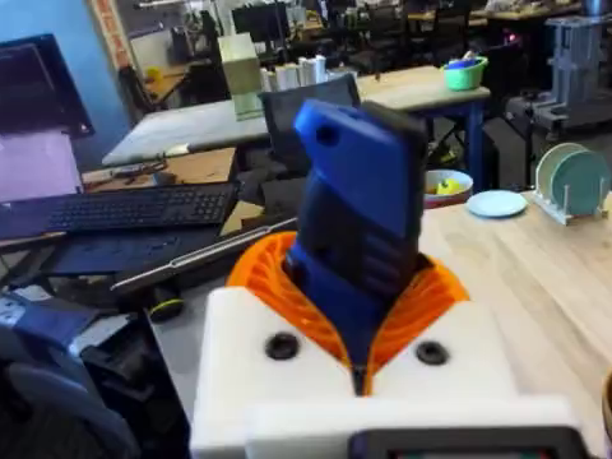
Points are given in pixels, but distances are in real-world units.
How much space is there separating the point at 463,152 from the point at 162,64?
4202 millimetres

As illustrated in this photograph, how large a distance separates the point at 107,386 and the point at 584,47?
415.8 centimetres

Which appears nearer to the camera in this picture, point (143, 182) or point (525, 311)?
point (525, 311)

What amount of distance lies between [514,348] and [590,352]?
0.09 meters

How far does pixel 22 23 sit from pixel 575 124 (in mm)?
3727

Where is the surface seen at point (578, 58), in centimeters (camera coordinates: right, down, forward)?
(215.7, -136.6, 348.8)

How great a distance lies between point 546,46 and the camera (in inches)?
156.09

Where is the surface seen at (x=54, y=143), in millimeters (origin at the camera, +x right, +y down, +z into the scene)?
(-823, -285, 1620)

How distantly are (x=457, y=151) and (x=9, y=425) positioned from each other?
236.2 cm

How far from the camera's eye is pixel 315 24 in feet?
16.78

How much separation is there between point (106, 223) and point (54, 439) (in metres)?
1.11

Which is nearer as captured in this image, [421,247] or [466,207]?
[421,247]

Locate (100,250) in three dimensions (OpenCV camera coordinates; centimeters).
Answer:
(-44.8, 4.6, 107.3)

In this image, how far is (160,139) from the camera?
2.42 meters

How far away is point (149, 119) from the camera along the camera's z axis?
2904mm

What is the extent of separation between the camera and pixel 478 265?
2.417ft

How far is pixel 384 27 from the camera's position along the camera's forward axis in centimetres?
482.3

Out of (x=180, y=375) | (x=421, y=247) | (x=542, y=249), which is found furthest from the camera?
(x=421, y=247)

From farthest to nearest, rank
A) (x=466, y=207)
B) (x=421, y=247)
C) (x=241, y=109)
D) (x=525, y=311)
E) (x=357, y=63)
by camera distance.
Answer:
(x=357, y=63) → (x=241, y=109) → (x=466, y=207) → (x=421, y=247) → (x=525, y=311)

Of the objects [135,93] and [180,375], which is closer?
[180,375]

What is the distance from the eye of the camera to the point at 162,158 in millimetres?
2158

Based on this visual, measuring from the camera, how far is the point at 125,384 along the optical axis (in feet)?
1.23

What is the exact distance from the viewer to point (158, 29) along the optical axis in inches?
223.08
